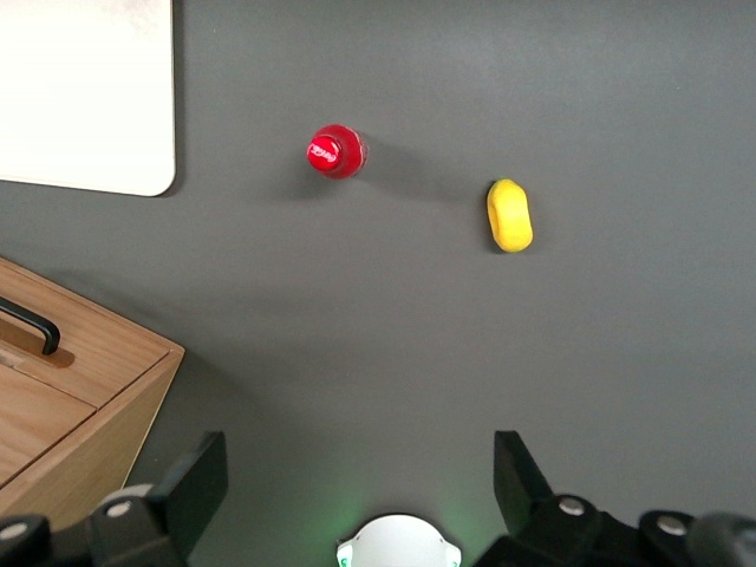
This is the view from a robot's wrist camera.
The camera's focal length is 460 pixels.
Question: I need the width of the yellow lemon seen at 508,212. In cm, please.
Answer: Roughly 4.4 cm.

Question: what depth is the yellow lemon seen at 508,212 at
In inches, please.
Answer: Roughly 19.7 in.

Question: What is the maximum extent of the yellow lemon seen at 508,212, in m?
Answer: Roughly 0.082 m.

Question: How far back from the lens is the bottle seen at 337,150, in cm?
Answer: Roughly 36.0 cm.

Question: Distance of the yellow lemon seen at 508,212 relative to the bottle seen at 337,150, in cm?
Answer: Roughly 22.6 cm.

